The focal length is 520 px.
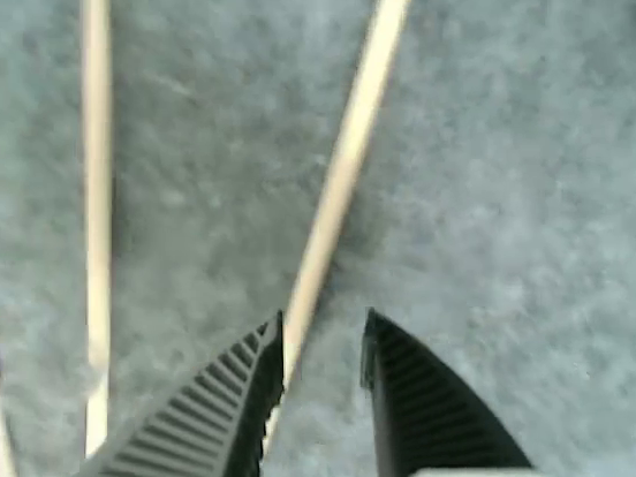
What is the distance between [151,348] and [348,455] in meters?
0.071

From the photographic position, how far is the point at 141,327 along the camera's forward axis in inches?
6.34

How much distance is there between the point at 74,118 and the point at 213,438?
0.097 meters

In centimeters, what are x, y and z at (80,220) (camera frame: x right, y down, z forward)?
(-6.8, -0.5, 15.2)

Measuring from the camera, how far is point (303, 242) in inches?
5.74

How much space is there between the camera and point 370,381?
11.9 centimetres

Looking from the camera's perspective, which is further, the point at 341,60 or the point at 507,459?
the point at 341,60

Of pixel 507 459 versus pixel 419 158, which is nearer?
pixel 507 459

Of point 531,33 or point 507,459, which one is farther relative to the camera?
point 531,33

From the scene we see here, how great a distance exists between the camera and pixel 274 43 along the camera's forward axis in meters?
0.130

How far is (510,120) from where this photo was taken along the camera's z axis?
12.7 centimetres

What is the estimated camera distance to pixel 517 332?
5.71 inches

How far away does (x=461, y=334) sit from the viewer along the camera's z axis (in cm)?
14.7

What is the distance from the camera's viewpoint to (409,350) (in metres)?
0.112

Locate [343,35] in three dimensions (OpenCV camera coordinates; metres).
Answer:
(0.006, -0.049, 0.128)

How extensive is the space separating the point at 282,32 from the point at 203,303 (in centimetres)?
7.9

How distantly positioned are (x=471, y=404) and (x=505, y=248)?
55mm
